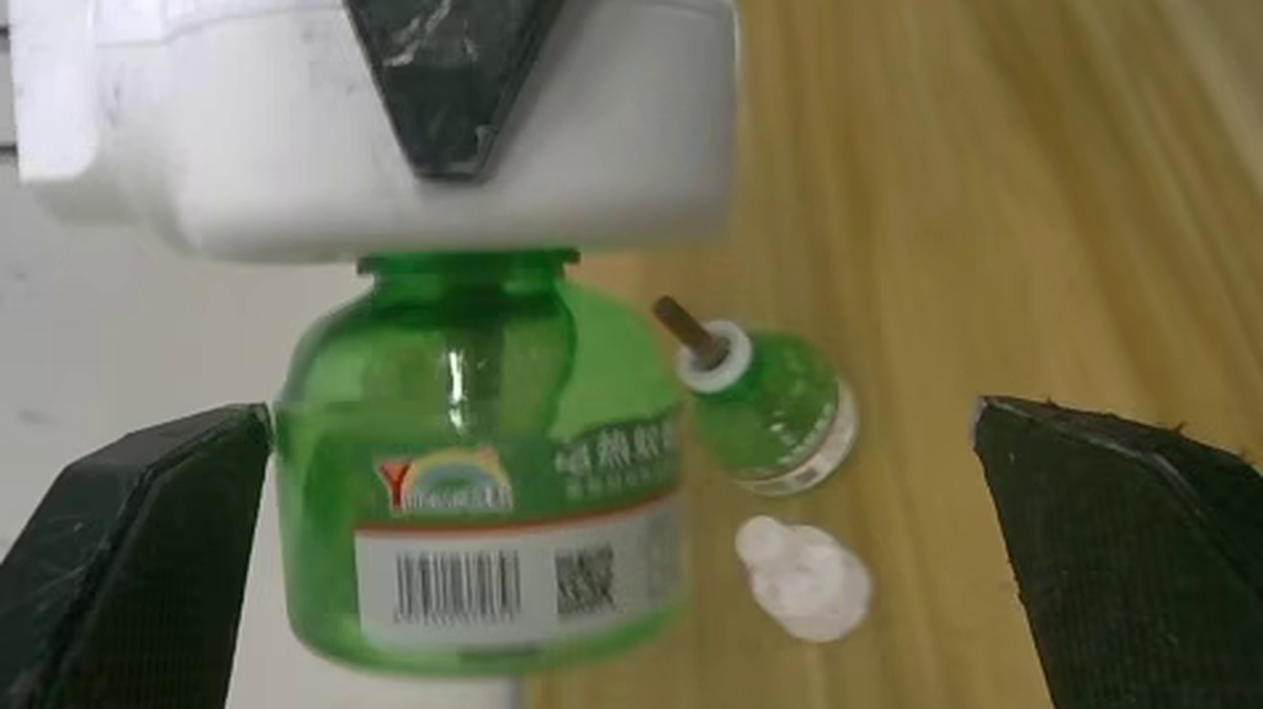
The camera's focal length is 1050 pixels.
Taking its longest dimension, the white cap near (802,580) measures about 4.0 cm.
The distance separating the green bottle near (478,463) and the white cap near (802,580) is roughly 20.8 cm.
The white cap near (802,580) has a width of 2.8 cm.
